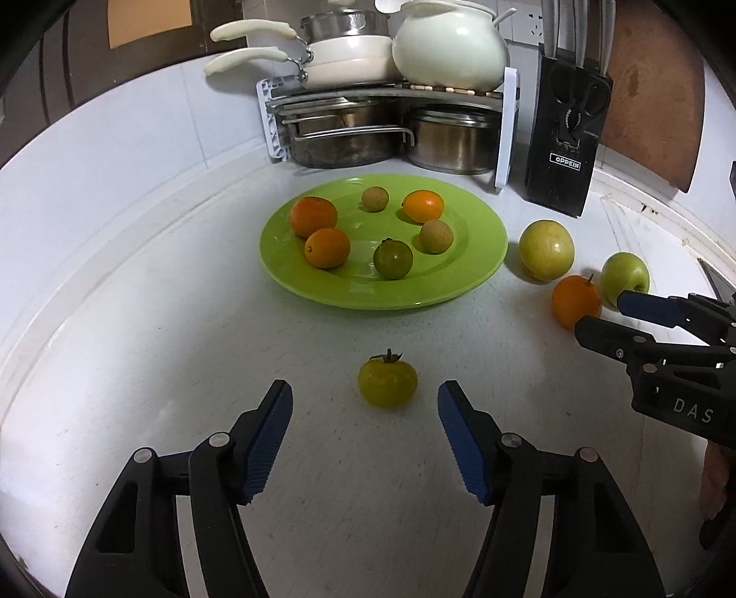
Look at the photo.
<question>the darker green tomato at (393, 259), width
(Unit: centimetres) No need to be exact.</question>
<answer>3 cm</answer>
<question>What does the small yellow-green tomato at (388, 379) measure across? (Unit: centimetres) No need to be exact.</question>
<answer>3 cm</answer>
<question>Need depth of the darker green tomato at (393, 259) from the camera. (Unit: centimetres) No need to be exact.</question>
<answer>19 cm</answer>
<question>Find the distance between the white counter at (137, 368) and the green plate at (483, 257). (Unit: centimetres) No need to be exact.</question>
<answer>29 cm</answer>
